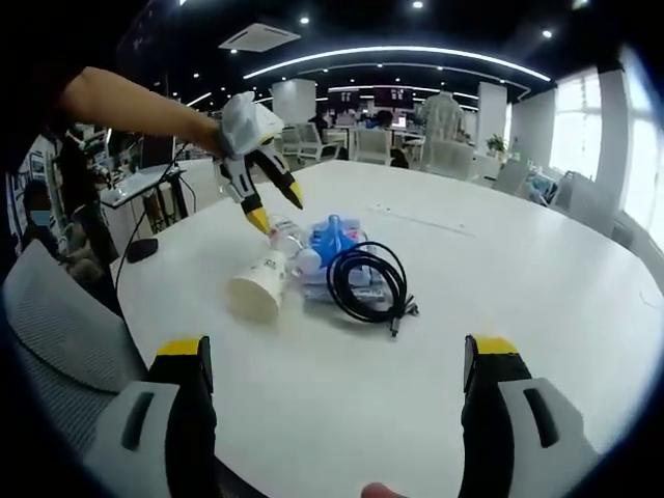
### What depth does the camera see the point at <273, 86> at? In metres, please. Digits only.
4.564

### How far does the camera sit from the point at <264, 247>? In metres, please. Digits only.
0.412

### What's the distance between the point at <273, 86> and the point at <382, 157>? In metres, please. Digits only.
4.534

### Guess how far the point at <451, 297> is from the lens. In metres, please. Digits only.
0.290

